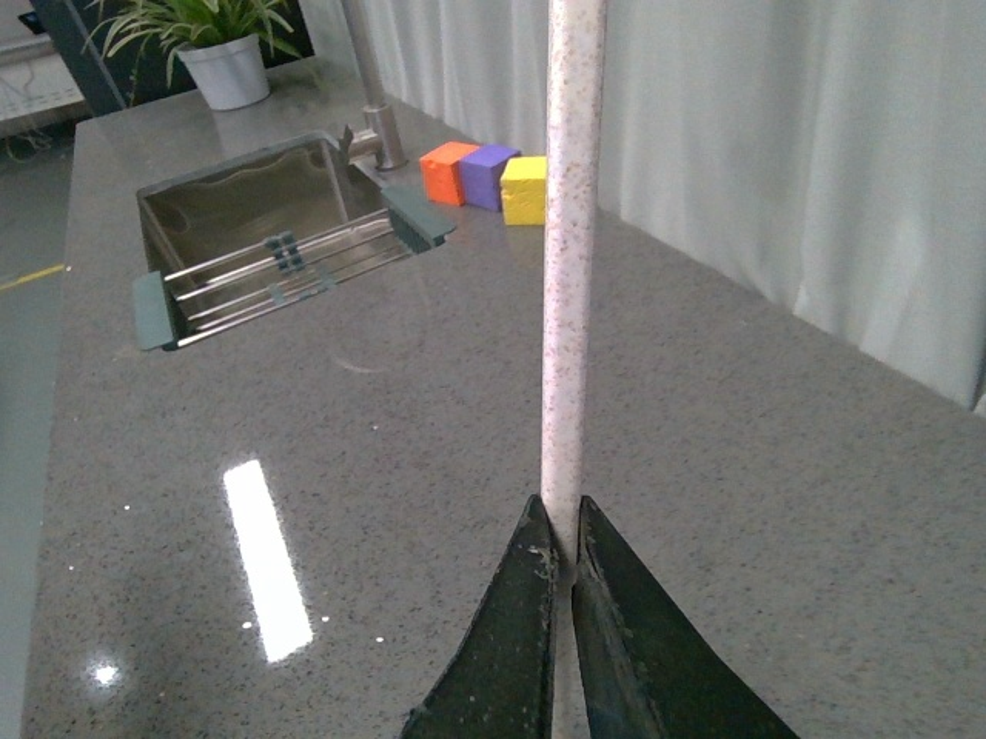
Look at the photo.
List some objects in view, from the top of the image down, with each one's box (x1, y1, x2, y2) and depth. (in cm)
- white curtain: [364, 0, 986, 408]; 46.4 cm
- metal faucet: [340, 0, 407, 171]; 92.9 cm
- metal sink: [137, 134, 411, 348]; 84.7 cm
- orange cube: [419, 142, 479, 206]; 80.0 cm
- purple cube: [458, 145, 521, 211]; 76.1 cm
- yellow cube: [501, 155, 547, 225]; 70.9 cm

